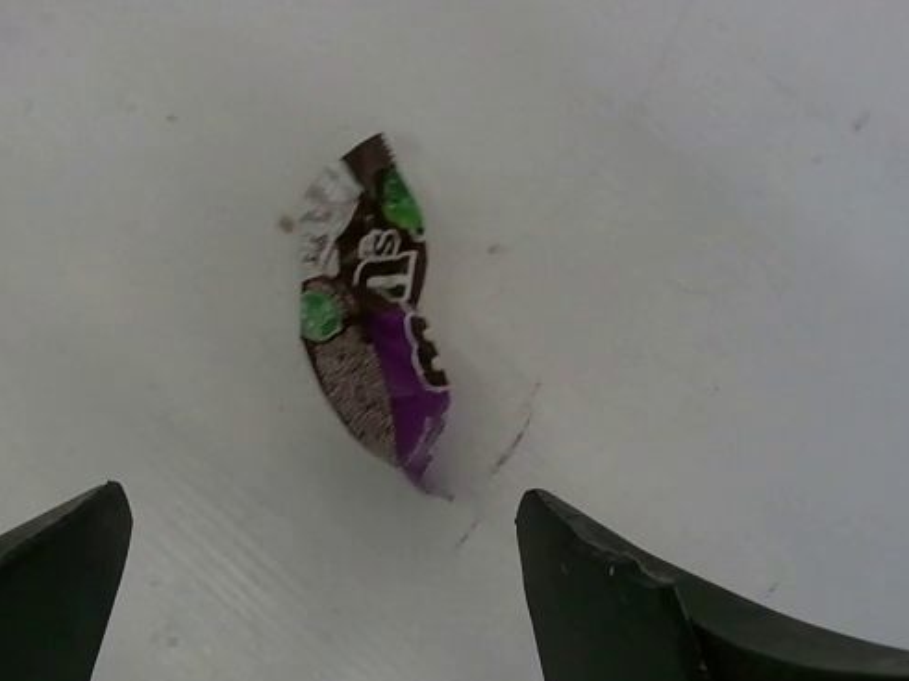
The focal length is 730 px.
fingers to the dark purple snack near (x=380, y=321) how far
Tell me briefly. 86 millimetres.
